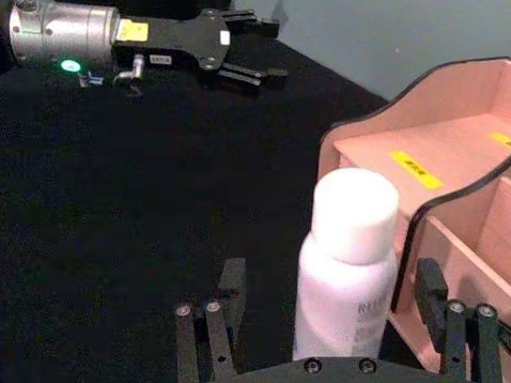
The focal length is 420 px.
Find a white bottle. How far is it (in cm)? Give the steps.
Pixel: (349, 263)
Edges: (299, 262), (397, 269)
Size in the image = √((397 - 299)² + (269 - 262)²) = 98 px
Physical size ≈ 4.3 cm
Distance = focal length · physical size / size in the image = 420 · 4.3 / 98 = 18.4 cm
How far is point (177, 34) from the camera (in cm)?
37.6
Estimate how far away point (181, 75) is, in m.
0.660
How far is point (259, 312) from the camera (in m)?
0.290
